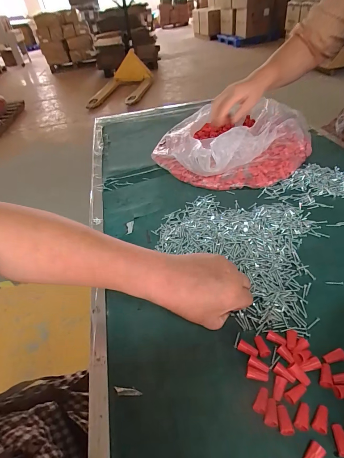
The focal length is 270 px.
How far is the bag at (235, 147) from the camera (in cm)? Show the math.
Edge pixels: (151, 155), (310, 141)
Physical size: about 37.3 cm
Size in pixels = sqrt((310 - 151)^2 + (155 - 141)^2) = 160 px
Depth = focal length * physical size / size in pixels = 270 * 37.3 / 160 = 62.9 cm
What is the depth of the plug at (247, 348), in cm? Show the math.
Edge pixels: (238, 343), (257, 356)
Physical size: about 2.6 cm
Size in pixels = sqrt((257 - 238)^2 + (356 - 343)^2) = 23 px
Depth = focal length * physical size / size in pixels = 270 * 2.6 / 23 = 30.5 cm
